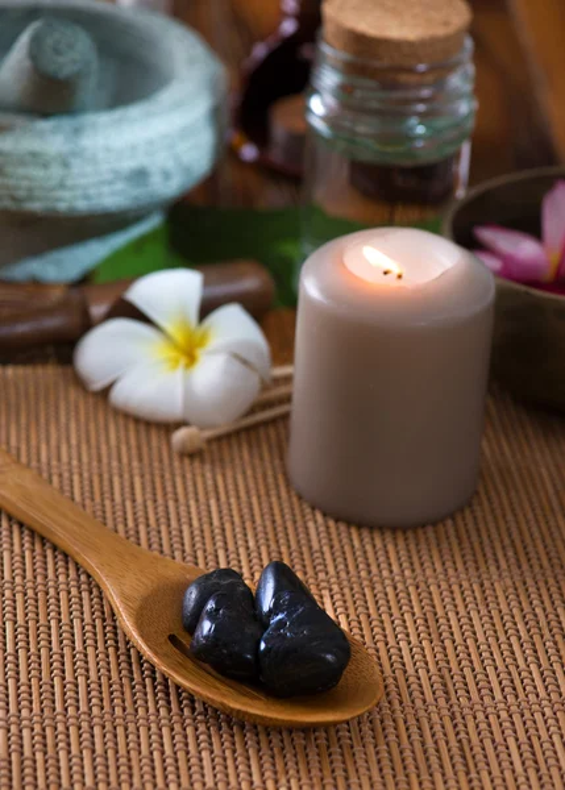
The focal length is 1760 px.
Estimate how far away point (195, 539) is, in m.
0.582
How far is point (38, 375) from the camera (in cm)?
65.9
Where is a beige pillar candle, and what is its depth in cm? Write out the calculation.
Location: (389, 378)
Edge pixels: (378, 526), (402, 228)
Size in the image = sqrt((402 - 378)^2 + (526 - 228)^2) = 299 px
Actual size ≈ 9.6 cm
Depth = focal length * actual size / size in the image = 1760 * 9.6 / 299 = 56.5 cm
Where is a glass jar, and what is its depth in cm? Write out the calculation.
Location: (383, 142)
Edge pixels: (304, 253), (468, 37)
Size in the image = sqrt((468 - 304)^2 + (253 - 37)^2) = 271 px
Actual size ≈ 10.5 cm
Depth = focal length * actual size / size in the image = 1760 * 10.5 / 271 = 68.2 cm
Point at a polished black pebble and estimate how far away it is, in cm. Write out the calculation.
Location: (302, 648)
Edge pixels: (295, 591), (307, 693)
Size in the image = sqrt((307 - 295)^2 + (693 - 591)^2) = 103 px
Actual size ≈ 2.9 cm
Depth = focal length * actual size / size in the image = 1760 * 2.9 / 103 = 49.6 cm
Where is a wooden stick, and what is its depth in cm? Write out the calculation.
Location: (200, 437)
Edge pixels: (173, 445), (290, 407)
Size in the image = sqrt((290 - 173)^2 + (445 - 407)^2) = 123 px
Actual size ≈ 4.3 cm
Depth = focal length * actual size / size in the image = 1760 * 4.3 / 123 = 61.5 cm
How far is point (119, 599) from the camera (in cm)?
53.7
